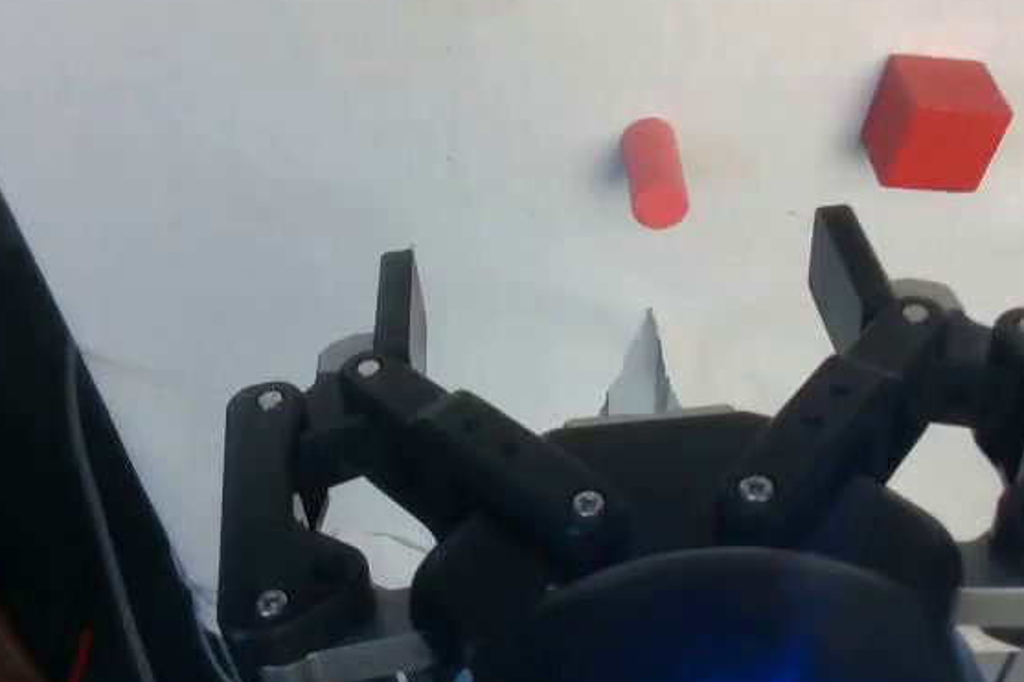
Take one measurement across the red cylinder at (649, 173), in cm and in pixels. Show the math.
Actual size ≈ 2.7 cm
Edges: (629, 178), (681, 168)
Apparent size = √((681 - 629)² + (178 - 168)²) = 53 px
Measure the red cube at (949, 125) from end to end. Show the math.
Actual size ≈ 7.1 cm
Edges: (866, 117), (1005, 131)
Apparent size = √((1005 - 866)² + (131 - 117)²) = 140 px
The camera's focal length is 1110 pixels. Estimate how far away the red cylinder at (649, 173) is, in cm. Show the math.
Distance from the camera = focal length · actual size / apparent size = 1110 · 2.7 / 53 = 56.5 cm
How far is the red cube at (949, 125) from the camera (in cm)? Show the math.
Distance from the camera = focal length · actual size / apparent size = 1110 · 7.1 / 140 = 56.3 cm
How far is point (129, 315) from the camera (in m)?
0.721
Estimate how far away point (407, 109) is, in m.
0.606
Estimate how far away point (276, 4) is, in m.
0.565
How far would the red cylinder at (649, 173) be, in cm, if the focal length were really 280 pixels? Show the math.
Distance from the camera = focal length · actual size / apparent size = 280 · 2.7 / 53 = 14.3 cm
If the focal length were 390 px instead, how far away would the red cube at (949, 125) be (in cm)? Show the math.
Distance from the camera = focal length · actual size / apparent size = 390 · 7.1 / 140 = 19.8 cm
